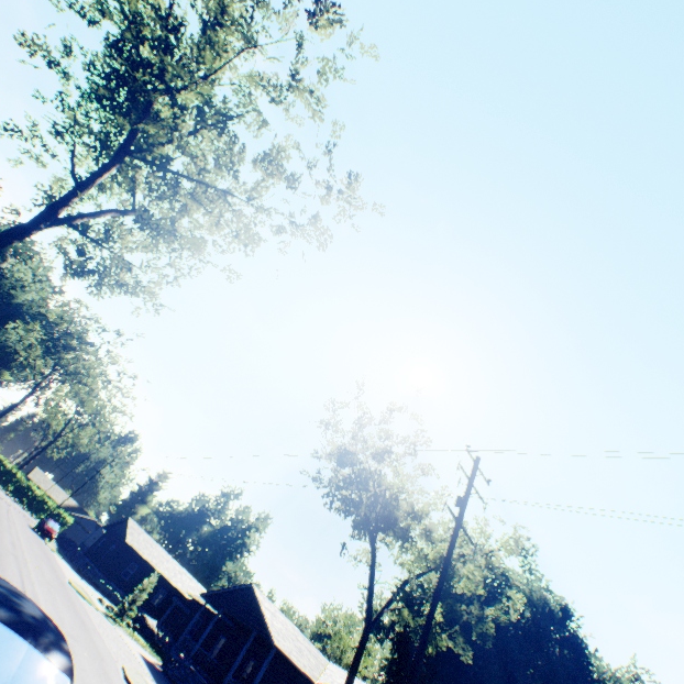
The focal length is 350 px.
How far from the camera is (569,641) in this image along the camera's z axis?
37263 millimetres

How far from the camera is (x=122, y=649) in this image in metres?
18.6

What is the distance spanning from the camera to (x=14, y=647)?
10.9 ft

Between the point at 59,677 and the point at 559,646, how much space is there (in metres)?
50.9

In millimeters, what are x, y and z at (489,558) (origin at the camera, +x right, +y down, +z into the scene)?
(9424, 13761, 22572)

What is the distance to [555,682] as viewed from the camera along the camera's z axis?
34.8 meters

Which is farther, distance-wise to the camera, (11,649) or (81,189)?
(81,189)

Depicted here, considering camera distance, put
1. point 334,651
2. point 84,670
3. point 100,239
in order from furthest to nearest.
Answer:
1. point 334,651
2. point 100,239
3. point 84,670

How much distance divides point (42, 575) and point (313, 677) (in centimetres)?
1745

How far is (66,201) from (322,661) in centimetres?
3472

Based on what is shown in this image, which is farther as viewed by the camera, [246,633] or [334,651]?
[334,651]

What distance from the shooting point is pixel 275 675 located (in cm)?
2565

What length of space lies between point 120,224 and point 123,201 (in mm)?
4049

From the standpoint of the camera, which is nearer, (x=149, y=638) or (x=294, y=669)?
(x=294, y=669)

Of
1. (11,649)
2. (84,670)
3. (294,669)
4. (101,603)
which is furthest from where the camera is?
(101,603)

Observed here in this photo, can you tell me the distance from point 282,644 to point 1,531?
61.2 ft

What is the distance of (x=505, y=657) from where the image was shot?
1445 inches

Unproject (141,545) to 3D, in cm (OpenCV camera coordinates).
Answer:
(-2406, 2444, 4220)

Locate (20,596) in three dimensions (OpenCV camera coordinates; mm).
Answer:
(-3735, 2955, 4082)

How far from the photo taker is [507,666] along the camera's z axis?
36.7 m

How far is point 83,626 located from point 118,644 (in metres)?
3.68

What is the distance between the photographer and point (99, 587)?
3632cm

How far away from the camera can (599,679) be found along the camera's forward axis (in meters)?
35.2
